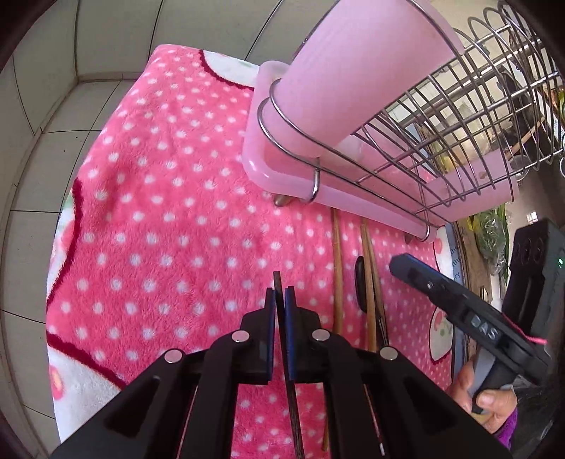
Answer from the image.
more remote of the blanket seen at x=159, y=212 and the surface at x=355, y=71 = The blanket seen at x=159, y=212.
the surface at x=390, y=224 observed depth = 19 cm.
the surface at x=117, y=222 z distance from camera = 11 cm.
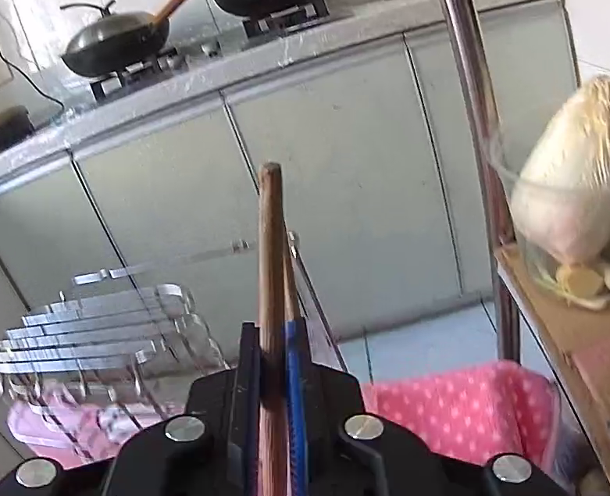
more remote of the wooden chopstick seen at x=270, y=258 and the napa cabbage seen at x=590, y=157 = The napa cabbage.
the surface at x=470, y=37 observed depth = 46 cm.
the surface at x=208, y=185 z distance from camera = 104 cm.
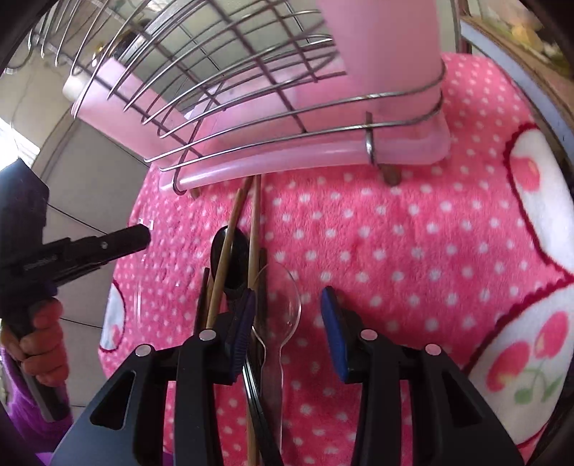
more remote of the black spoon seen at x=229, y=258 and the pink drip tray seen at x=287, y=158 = The black spoon.
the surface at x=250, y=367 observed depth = 12 cm.
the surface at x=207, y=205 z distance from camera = 20 cm.
